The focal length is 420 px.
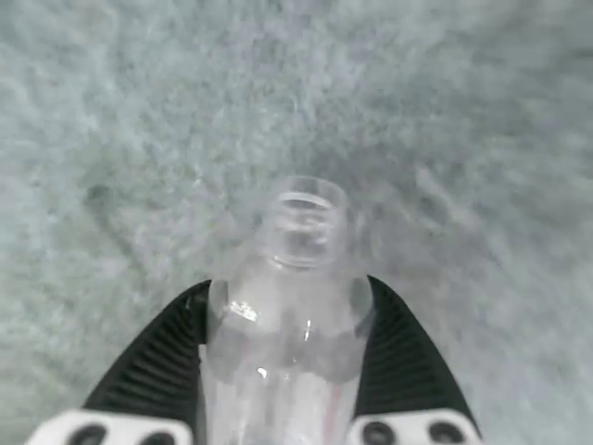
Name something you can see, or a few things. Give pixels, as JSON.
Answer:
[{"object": "open-necked clear bottle", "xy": [292, 279]}]

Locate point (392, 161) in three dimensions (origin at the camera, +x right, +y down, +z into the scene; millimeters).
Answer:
(27, -19, 127)

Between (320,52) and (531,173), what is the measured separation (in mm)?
72

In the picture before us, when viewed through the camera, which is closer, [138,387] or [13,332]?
[138,387]

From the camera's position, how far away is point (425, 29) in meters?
0.11

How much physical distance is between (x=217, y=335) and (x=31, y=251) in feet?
0.28

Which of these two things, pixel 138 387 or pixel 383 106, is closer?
pixel 138 387

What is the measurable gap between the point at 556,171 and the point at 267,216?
8.9 centimetres

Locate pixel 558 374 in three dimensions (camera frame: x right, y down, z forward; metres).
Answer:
(0.097, 0.058, 0.161)

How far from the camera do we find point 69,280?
0.16 metres

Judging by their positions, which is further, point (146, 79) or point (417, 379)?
point (146, 79)

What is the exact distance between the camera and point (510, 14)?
0.11 m

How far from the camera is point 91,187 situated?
0.14 meters

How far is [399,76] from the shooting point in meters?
0.12

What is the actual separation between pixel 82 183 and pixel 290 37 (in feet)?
0.27

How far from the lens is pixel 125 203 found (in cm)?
13.9

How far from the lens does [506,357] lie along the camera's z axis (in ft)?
0.52

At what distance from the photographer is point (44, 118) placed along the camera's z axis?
0.420 feet
